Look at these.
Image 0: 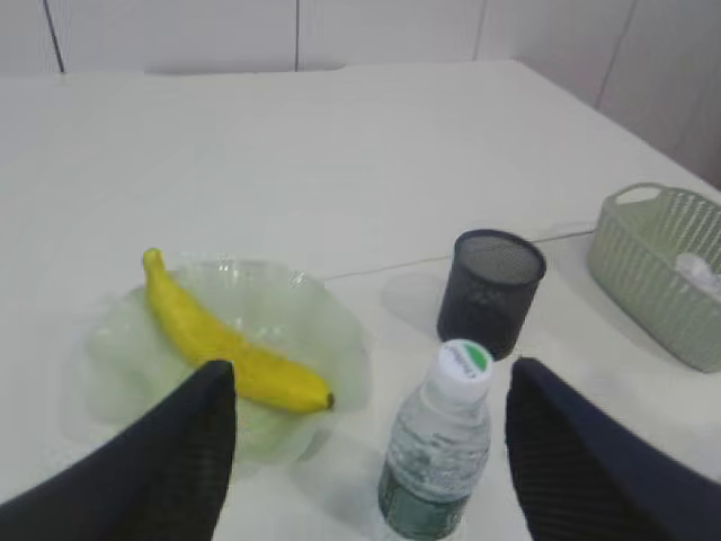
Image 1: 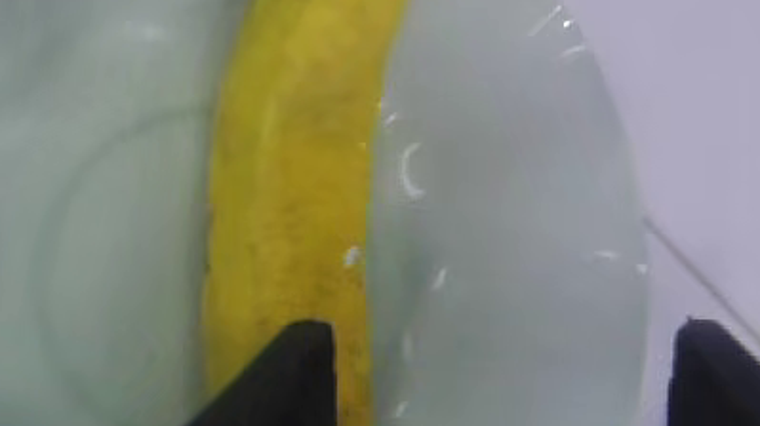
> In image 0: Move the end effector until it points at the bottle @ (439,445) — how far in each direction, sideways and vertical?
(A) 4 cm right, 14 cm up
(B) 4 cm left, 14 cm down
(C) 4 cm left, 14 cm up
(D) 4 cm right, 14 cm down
D
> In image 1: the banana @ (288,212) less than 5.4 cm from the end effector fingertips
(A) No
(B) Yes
A
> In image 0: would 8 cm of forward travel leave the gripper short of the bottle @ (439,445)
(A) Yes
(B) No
A
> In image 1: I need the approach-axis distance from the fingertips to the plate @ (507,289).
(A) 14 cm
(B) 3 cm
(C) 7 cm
A
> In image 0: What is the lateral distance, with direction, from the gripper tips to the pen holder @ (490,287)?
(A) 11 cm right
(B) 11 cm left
A
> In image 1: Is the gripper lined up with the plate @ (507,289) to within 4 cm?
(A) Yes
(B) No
B
